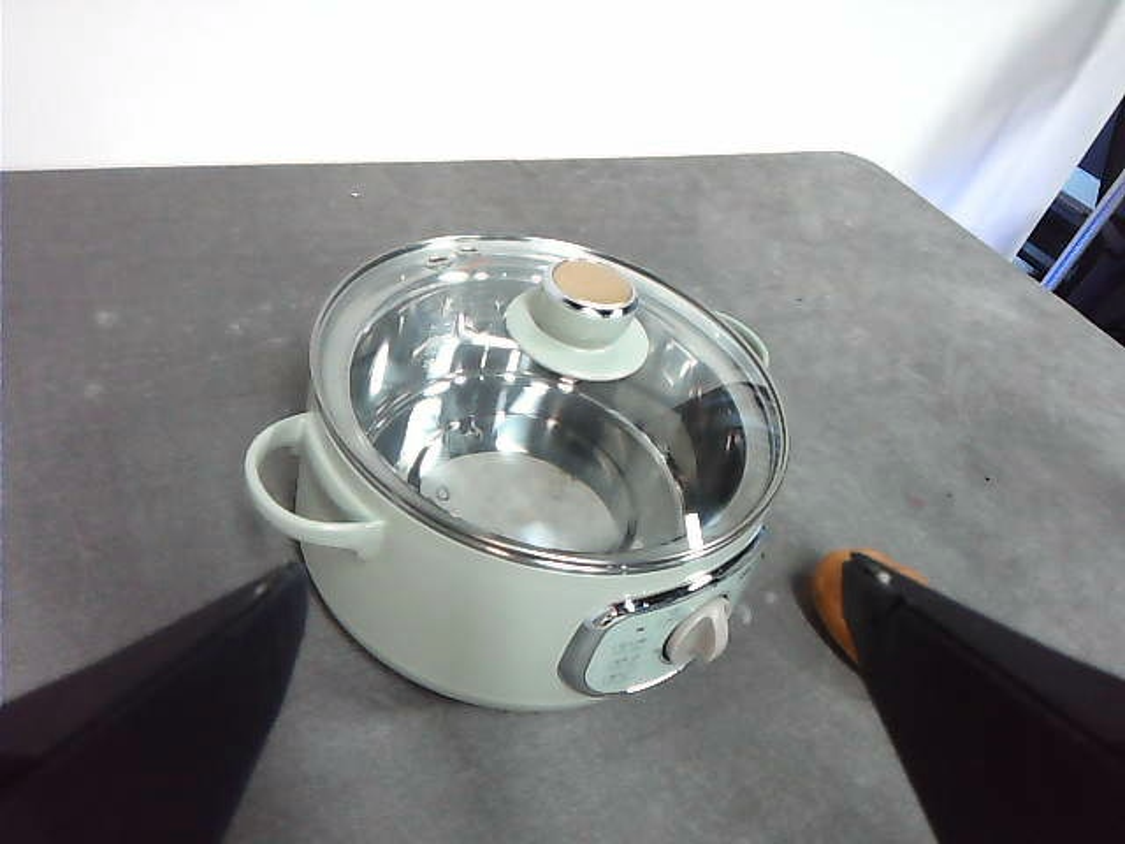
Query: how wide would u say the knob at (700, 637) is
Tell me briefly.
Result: For the knob at (700, 637), the width is 35 millimetres.
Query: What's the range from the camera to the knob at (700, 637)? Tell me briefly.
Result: The camera sees the knob at (700, 637) at a depth of 367 millimetres.
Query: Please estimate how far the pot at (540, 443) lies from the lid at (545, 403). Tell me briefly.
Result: Going straight from the pot at (540, 443) to the lid at (545, 403) covers 30 millimetres.
